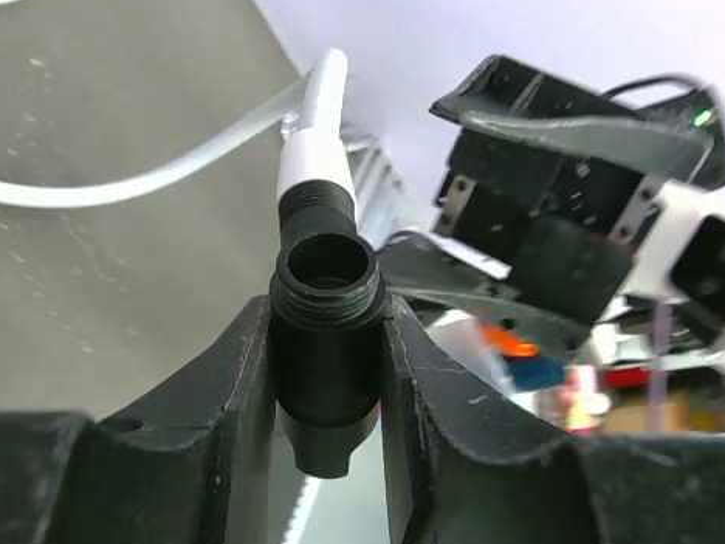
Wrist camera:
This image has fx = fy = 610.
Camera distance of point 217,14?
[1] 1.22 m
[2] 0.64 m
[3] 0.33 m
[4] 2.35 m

2

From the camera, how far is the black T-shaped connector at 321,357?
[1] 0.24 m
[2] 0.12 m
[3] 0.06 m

2

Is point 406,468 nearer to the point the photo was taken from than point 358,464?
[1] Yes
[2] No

1

